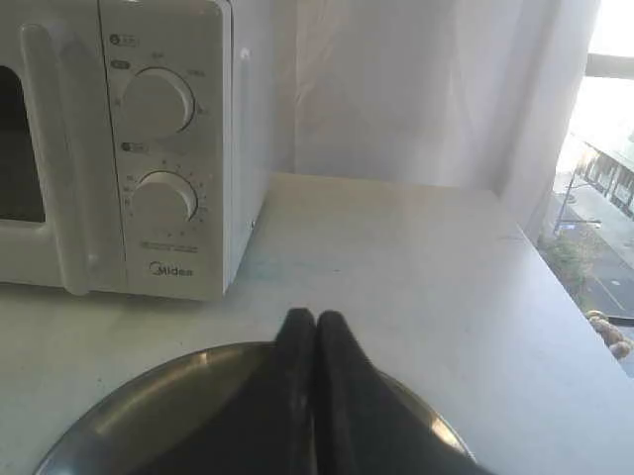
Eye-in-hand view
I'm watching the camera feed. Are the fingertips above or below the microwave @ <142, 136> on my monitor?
The fingertips appear below the microwave @ <142, 136> in the picture.

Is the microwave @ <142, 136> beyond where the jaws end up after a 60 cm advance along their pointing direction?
No.

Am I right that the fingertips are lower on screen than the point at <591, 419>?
No.

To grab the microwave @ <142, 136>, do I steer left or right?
Confirmed: left.

